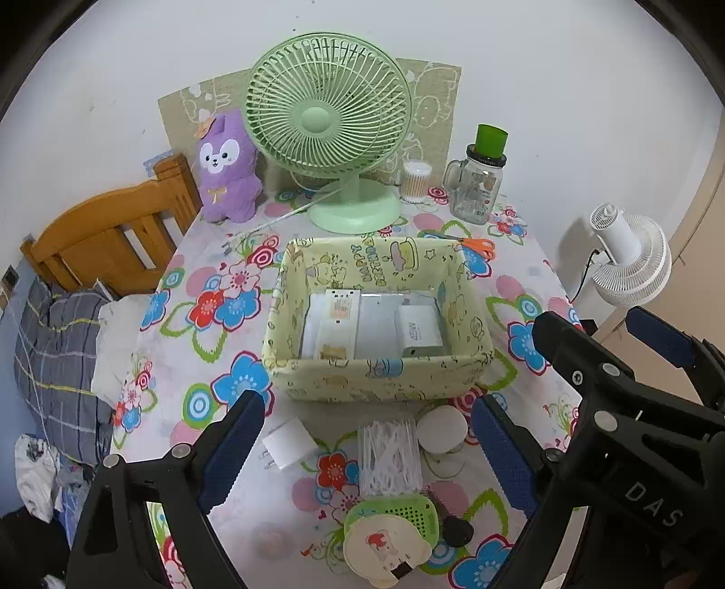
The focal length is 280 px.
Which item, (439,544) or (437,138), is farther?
(437,138)

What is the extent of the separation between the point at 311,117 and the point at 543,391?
443 mm

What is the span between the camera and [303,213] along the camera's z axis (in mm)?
502

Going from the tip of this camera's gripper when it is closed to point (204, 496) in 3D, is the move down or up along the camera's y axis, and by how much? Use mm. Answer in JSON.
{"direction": "down", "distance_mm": 17}

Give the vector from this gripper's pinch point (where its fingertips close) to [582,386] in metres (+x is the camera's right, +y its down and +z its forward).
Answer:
(0.075, -0.011, -0.058)

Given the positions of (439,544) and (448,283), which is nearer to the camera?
(439,544)

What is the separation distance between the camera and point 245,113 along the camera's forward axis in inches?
10.71

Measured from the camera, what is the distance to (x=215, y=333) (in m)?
0.347

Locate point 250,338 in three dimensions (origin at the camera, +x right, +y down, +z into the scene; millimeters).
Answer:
(-151, 28, 344)

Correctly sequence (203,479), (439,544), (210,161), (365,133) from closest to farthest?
(203,479) < (439,544) < (365,133) < (210,161)

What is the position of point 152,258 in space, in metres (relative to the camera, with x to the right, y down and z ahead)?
(-0.628, -0.173, 0.628)

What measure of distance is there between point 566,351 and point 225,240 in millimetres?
530

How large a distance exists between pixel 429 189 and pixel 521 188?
10.03 inches

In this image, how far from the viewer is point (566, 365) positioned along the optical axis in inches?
3.27

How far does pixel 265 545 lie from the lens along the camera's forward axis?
20.2 cm

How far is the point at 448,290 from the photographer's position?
318mm

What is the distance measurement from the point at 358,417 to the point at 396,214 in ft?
1.193

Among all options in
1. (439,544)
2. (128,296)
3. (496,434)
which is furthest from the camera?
(128,296)

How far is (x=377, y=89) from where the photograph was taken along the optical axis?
0.760 ft

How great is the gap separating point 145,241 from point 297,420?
2.293ft

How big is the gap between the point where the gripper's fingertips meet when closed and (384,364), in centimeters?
8.6

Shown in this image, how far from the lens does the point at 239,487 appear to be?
237 mm

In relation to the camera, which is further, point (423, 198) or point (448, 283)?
point (423, 198)

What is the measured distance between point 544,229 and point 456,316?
631 mm

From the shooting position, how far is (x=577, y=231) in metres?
0.669

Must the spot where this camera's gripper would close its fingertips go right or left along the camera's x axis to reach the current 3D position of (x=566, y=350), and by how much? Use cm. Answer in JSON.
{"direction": "right", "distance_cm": 7.5}

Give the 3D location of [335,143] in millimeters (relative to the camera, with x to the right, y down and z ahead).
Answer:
(-38, -213, 295)
